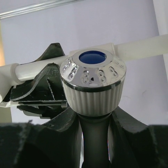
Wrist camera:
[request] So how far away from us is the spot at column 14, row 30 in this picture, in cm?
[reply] 90.9 centimetres.
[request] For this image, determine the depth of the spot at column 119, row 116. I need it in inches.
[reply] 3.5 inches.
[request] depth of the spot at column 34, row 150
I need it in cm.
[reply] 3.3 centimetres.
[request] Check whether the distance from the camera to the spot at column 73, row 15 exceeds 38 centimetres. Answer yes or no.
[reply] Yes.
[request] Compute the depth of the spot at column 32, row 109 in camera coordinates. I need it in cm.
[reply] 33.3 centimetres.
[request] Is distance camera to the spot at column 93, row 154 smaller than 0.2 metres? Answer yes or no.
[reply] Yes.
